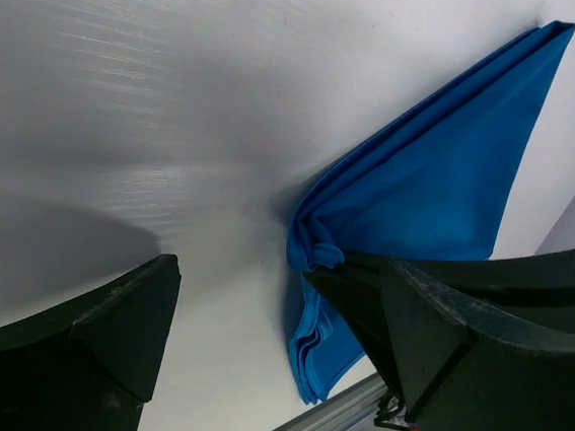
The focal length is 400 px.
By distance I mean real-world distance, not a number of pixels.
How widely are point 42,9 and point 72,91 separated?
0.020 meters

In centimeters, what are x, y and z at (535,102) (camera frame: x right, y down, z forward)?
(17.4, -7.9, 27.3)

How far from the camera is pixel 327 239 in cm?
17.7

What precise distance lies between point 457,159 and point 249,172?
0.518 ft

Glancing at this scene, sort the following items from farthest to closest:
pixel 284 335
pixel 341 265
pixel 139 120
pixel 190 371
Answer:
pixel 284 335
pixel 190 371
pixel 341 265
pixel 139 120

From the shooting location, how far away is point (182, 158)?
13.7cm

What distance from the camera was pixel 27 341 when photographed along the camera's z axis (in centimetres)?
7.1

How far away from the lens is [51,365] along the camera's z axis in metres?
0.069

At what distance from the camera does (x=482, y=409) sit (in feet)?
0.213

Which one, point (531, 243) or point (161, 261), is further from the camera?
point (531, 243)

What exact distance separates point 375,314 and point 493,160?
184 mm

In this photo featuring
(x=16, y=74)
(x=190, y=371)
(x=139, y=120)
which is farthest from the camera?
(x=190, y=371)

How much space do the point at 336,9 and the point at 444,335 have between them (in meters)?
0.119

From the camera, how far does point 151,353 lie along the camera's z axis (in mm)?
115

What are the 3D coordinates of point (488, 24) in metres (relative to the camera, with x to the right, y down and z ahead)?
(0.108, -0.103, 0.210)

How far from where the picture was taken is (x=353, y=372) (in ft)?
1.256

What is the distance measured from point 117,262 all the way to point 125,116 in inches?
2.14

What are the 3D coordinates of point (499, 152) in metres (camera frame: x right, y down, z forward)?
(0.156, -0.046, 0.288)

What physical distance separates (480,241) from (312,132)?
0.848ft

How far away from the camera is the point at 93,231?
0.427 ft

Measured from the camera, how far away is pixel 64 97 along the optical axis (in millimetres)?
104

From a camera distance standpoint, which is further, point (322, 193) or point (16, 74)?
point (322, 193)

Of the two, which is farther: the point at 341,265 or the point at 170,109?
the point at 341,265
